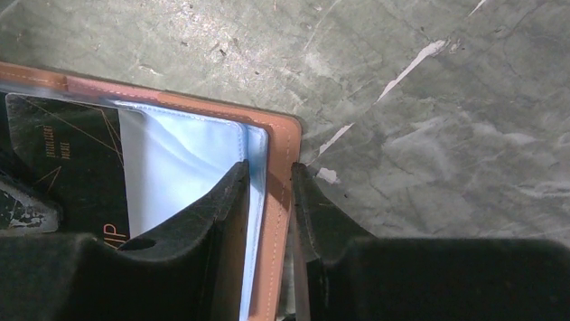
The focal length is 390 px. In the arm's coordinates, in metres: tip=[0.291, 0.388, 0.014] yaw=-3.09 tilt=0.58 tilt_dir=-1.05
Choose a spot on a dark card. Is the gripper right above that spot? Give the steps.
Dark card: at (63, 132)
Going straight down, the gripper lands at: (273, 165)
Error right in the picture ≈ -0.091 m
Error up in the picture ≈ 0.008 m
Picture right, in the arm's axes = (cos(yaw), sin(yaw)) = (cos(-3.09), sin(-3.09)) = (-0.999, -0.052)
Picture up, in the arm's axes = (-sin(yaw), cos(yaw)) = (0.052, -0.999)
Move = error right * picture right + error up * picture up = -0.091 * (-0.999, -0.052) + 0.008 * (0.052, -0.999) = (0.091, -0.003) m
Goal = tip + move = (0.291, 0.388) + (0.091, -0.003) = (0.382, 0.385) m
Distance to move = sqrt(0.091^2 + (-0.003)^2) = 0.091 m
Lined up (within 0.02 m)? 0.091 >= 0.02, so no
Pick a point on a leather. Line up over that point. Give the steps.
Leather: at (282, 127)
Going straight down, the gripper lands at: (273, 165)
Error right in the picture ≈ 0.004 m
Error up in the picture ≈ 0.016 m
Picture right, in the arm's axes = (cos(yaw), sin(yaw)) = (cos(-3.09), sin(-3.09)) = (-0.999, -0.052)
Picture up, in the arm's axes = (-sin(yaw), cos(yaw)) = (0.052, -0.999)
Move = error right * picture right + error up * picture up = 0.004 * (-0.999, -0.052) + 0.016 * (0.052, -0.999) = (-0.003, -0.016) m
Goal = tip + move = (0.291, 0.388) + (-0.003, -0.016) = (0.288, 0.372) m
Distance to move = sqrt((-0.003)^2 + (-0.016)^2) = 0.016 m
Lined up already (within 0.02 m)? 0.016 < 0.02, so yes
